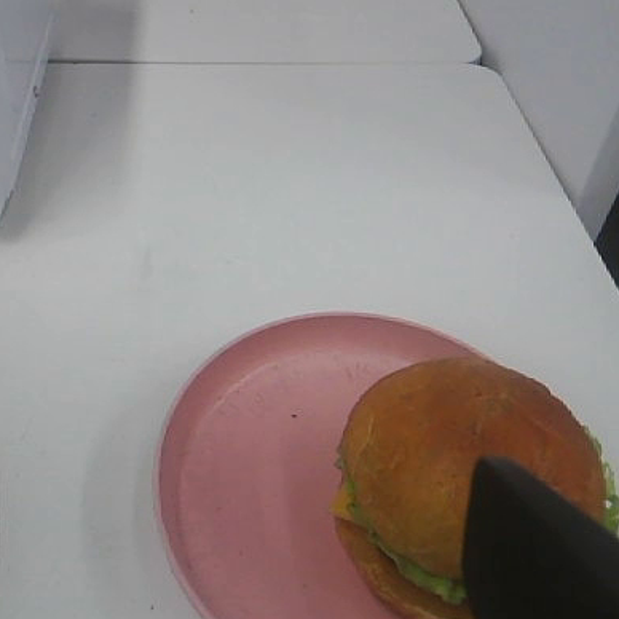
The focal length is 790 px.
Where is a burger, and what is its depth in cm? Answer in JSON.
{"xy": [447, 474], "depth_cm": 29.8}
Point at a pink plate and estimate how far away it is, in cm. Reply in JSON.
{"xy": [240, 504], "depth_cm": 39.0}
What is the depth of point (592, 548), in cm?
9.1
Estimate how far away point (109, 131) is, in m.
0.627
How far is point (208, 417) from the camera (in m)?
0.423
